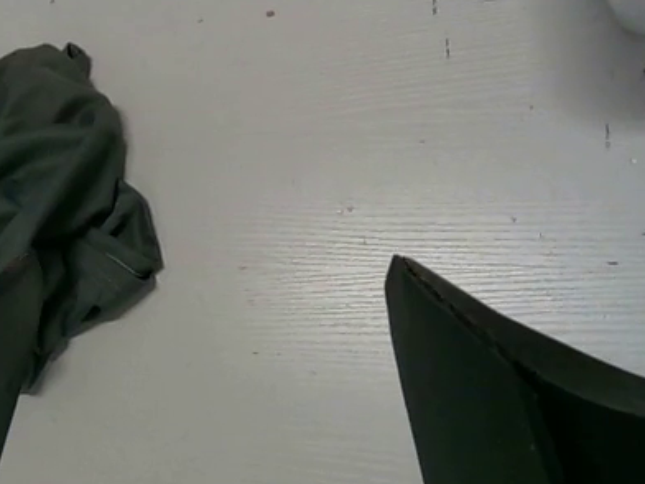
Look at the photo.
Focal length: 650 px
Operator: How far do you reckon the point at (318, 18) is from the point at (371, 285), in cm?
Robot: approx 18.5 centimetres
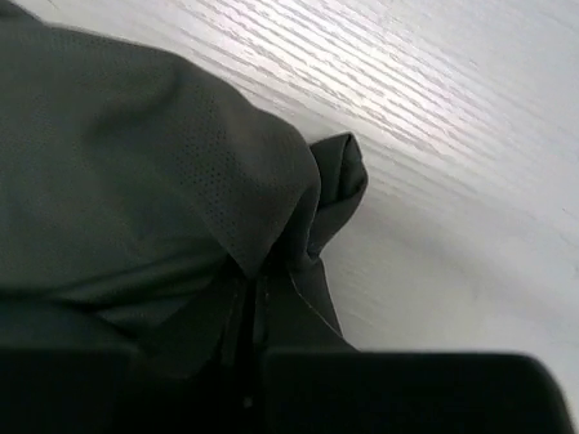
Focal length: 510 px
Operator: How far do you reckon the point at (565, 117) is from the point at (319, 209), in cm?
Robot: approx 8.2 centimetres
